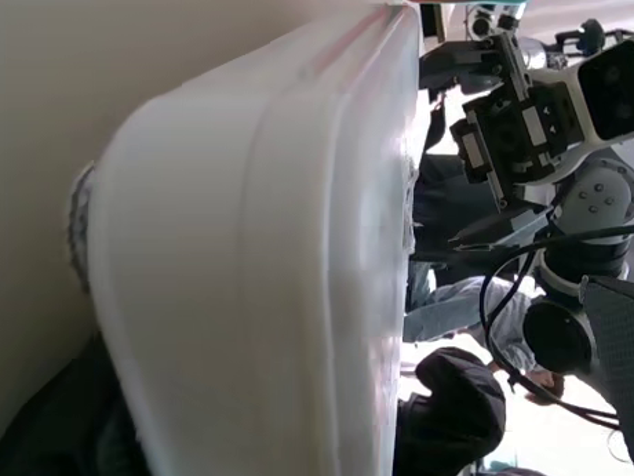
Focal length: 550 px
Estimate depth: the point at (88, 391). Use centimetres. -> 6.5
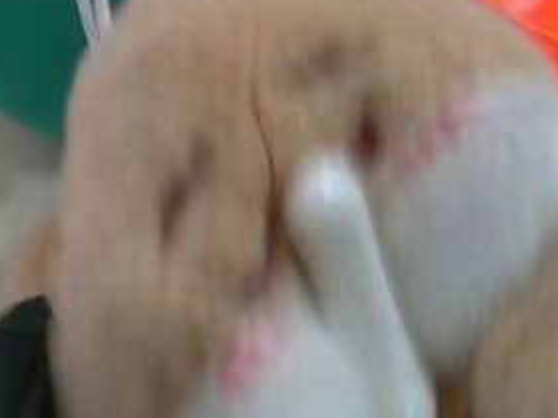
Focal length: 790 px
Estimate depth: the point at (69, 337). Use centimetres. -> 6.7
